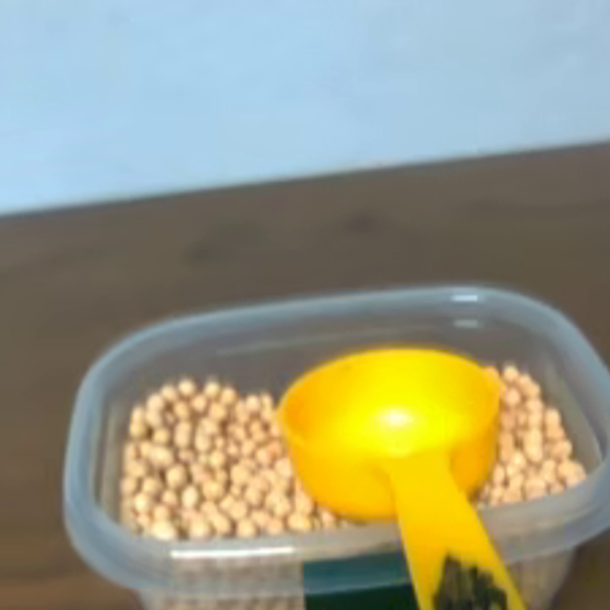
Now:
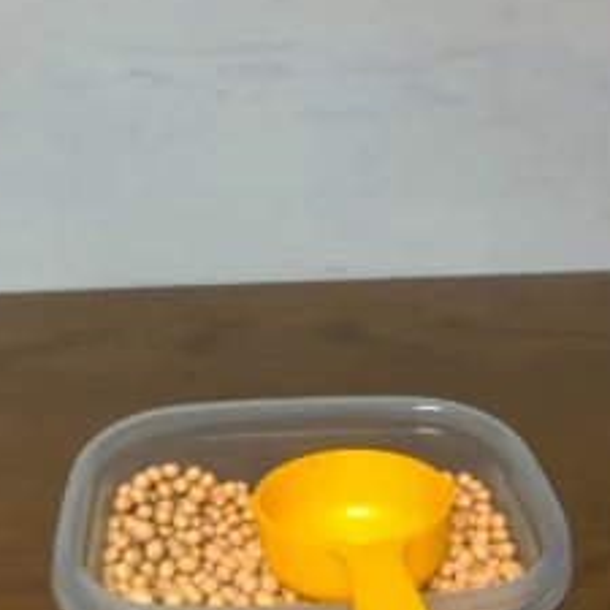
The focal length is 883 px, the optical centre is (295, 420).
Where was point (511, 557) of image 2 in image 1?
[569, 456]
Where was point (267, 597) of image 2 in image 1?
[301, 520]
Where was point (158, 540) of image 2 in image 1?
[179, 466]
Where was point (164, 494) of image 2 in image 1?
[181, 415]
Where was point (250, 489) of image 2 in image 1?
[275, 402]
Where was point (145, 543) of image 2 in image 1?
[164, 470]
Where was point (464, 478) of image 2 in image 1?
[511, 373]
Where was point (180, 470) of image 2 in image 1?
[197, 387]
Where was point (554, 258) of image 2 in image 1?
[588, 127]
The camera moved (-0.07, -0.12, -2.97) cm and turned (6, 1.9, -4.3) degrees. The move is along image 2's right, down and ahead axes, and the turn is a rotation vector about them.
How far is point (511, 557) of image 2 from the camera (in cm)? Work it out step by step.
Same point in image 1: (569, 456)
Lens distortion: small
Without the rotation = (569, 456) rotated by (-6, -1.9, 4.3) degrees = (533, 568)
Disparity in x = 533 − 511 = 22 px
Pixels from centre = 533 − 295 = 238 px
Depth = (focal length × move right − pixels from centre × move ahead) ÷ disparity = (883 × (-0.07) − 238 × (-2.97)) ÷ 22 = (-61.81 − (-706.86)) ÷ 22 = 645.05 ÷ 22 = 29.3 cm
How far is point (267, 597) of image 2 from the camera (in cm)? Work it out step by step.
Same point in image 1: (301, 520)
Lens distortion: small
Without the rotation = (301, 520) rotated by (-6, -1.9, 4.3) degrees = (260, 614)
Disparity in y = 614 − 597 = 17 px
Pixels from centre = 614 − 420 = 194 px
Depth = (focal length × move down − pixels from centre × move ahead) ÷ disparity = (883 × (-0.12) − 194 × (-2.97)) ÷ 17 = (-105.96 − (-576.18)) ÷ 17 = 470.22 ÷ 17 = 27.7 cm
